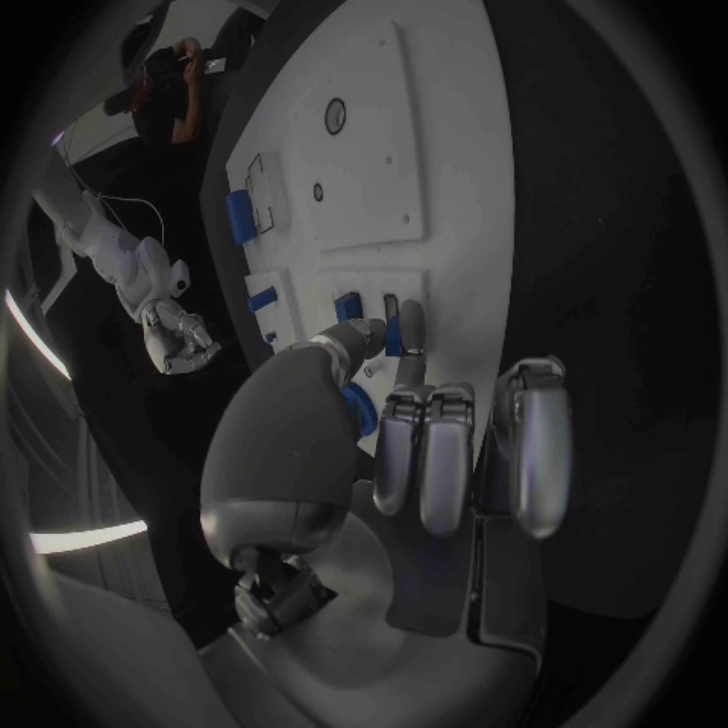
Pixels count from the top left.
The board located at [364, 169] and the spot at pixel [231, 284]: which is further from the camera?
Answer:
The spot at pixel [231, 284]
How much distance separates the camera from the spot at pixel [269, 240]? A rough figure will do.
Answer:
Approx. 24 centimetres
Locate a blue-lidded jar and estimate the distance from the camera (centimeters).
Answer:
I can't find the blue-lidded jar in this picture.
